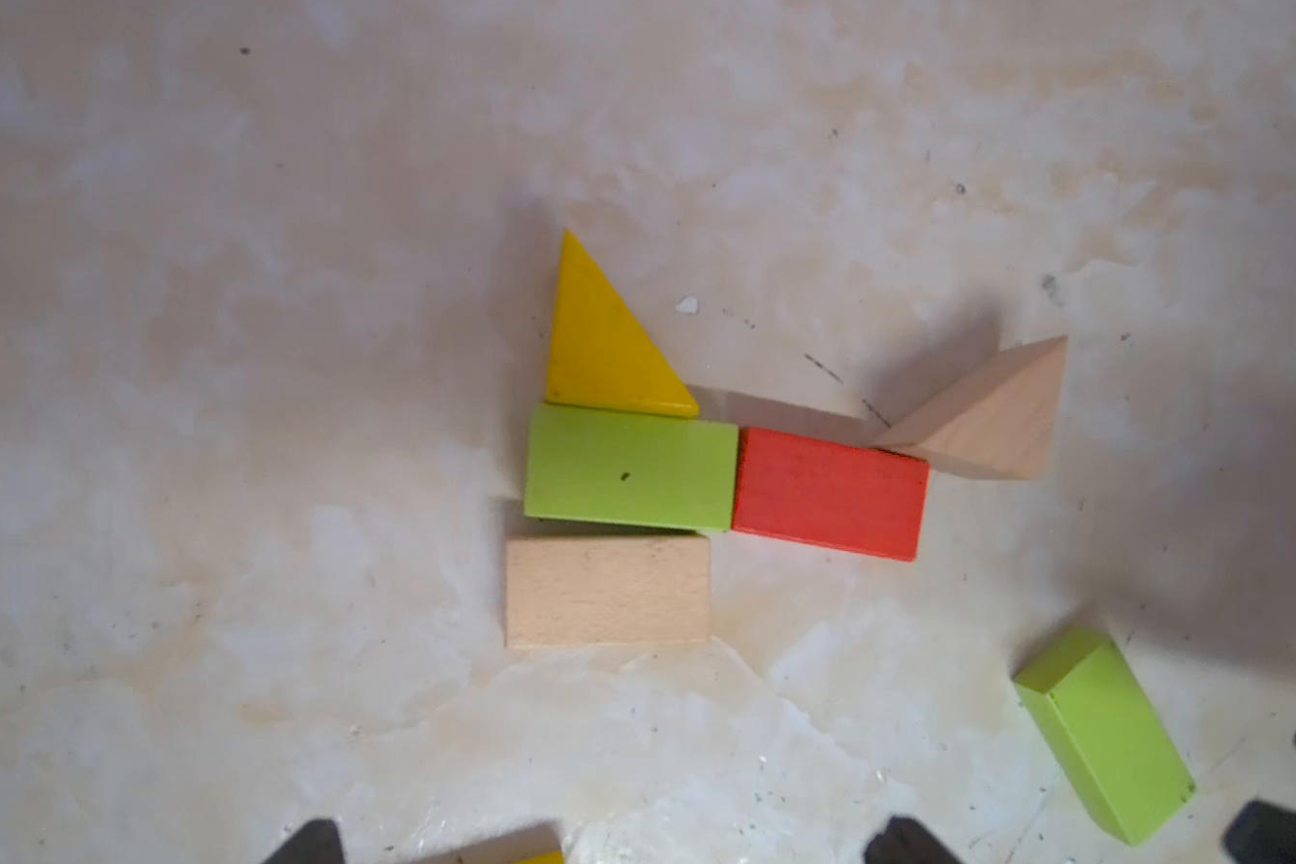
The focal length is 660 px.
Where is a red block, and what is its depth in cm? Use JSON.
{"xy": [830, 491], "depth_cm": 19.4}
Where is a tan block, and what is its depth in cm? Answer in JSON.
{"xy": [608, 592], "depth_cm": 18.5}
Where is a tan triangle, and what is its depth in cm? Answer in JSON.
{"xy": [986, 421], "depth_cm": 18.5}
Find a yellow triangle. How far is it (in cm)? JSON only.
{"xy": [601, 344], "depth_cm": 16.9}
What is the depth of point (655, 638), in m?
0.188
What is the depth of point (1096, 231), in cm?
22.1
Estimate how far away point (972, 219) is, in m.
0.215
